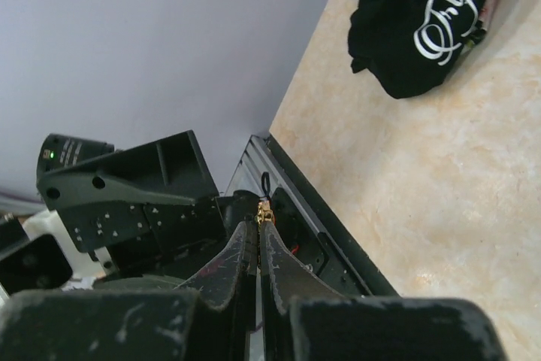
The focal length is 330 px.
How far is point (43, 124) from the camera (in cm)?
63.3
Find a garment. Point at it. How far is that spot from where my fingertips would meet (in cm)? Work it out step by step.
Where the fingertips would meet: pixel (258, 227), depth ≈ 14.9 cm
Garment: pixel (409, 34), depth ≈ 35.3 cm
Forward = object depth - fingertip depth = 35.3 - 14.9 = 20.4 cm
Right of the fingertips ≈ 15.9 cm
Down from the fingertips ≈ -18.3 cm
Total distance = √(forward² + right² + down²) = √(20.4² + 15.9² + (-18.3)²) = 31.7 cm
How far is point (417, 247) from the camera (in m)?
0.364
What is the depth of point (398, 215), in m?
0.394
